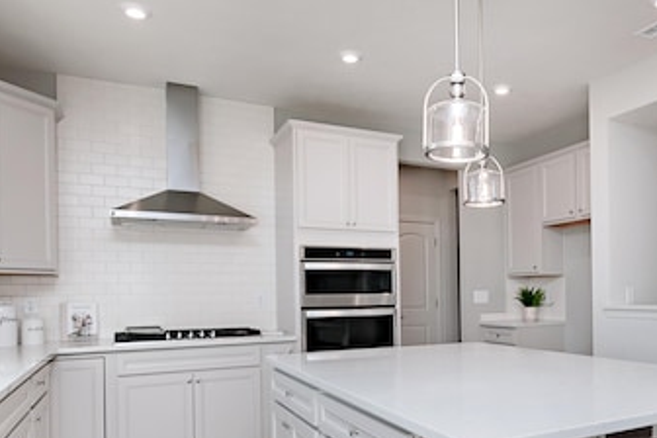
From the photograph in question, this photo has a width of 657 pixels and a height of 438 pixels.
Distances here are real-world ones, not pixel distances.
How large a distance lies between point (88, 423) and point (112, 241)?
1289 millimetres

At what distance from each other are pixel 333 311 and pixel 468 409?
110 inches

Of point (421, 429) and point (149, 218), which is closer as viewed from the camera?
point (421, 429)

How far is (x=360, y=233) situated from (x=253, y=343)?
1136 millimetres

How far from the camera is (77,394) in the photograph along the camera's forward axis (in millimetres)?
3544

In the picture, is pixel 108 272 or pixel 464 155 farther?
pixel 108 272

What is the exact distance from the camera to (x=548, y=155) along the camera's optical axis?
4.80m

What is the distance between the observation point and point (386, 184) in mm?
4373

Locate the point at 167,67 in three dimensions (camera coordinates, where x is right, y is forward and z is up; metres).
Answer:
(-1.01, 4.09, 0.96)

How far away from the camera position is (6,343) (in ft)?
12.2

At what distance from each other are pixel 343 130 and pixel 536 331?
241 centimetres

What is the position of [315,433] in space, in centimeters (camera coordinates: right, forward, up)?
(-4, 200, -79)

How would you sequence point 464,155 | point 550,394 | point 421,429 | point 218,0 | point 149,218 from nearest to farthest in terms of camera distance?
point 421,429, point 550,394, point 464,155, point 218,0, point 149,218

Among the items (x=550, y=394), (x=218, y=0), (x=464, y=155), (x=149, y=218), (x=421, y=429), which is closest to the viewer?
(x=421, y=429)

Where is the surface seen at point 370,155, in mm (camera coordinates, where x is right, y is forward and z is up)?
(356, 4367, 471)

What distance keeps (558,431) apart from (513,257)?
4395 millimetres

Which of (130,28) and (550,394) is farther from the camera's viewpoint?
(130,28)

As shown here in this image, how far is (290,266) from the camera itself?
419 centimetres

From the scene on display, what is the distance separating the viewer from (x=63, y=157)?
4.24 meters

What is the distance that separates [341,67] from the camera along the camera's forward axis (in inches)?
156

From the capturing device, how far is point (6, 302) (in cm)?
397

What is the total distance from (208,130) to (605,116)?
2950 millimetres

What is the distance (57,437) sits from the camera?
11.4 ft
